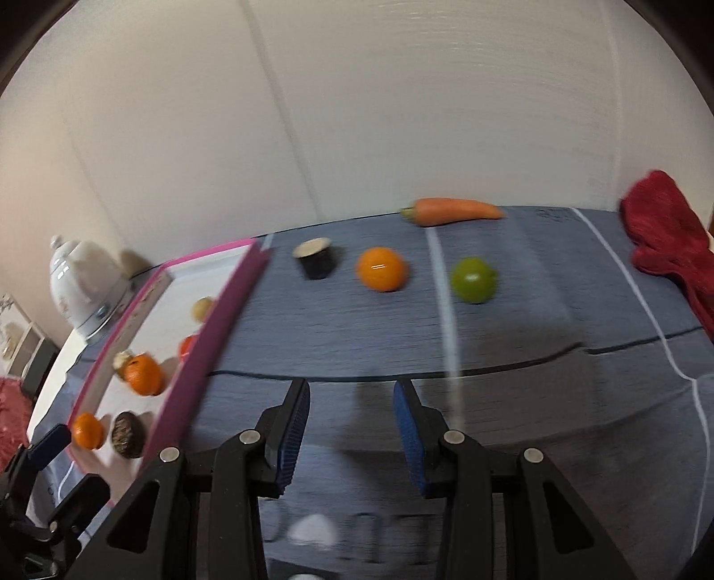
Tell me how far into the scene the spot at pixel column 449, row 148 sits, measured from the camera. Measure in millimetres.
236
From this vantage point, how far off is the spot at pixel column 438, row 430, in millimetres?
80
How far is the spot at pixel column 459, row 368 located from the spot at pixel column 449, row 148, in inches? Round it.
9
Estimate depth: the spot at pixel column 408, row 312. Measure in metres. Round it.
0.20
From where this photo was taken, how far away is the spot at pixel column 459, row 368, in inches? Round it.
6
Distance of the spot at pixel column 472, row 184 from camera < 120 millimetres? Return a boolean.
False
